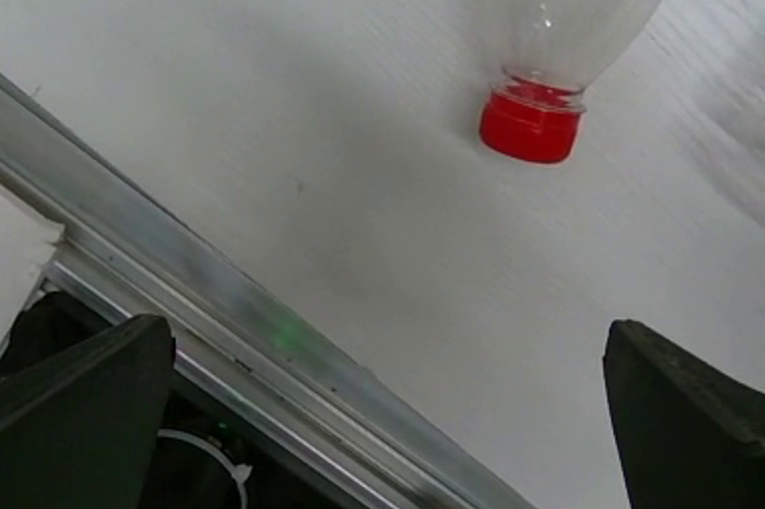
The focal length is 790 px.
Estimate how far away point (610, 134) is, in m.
0.288
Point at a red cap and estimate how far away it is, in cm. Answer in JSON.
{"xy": [536, 134], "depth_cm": 24.7}
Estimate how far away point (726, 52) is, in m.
0.272
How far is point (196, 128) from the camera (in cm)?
31.0
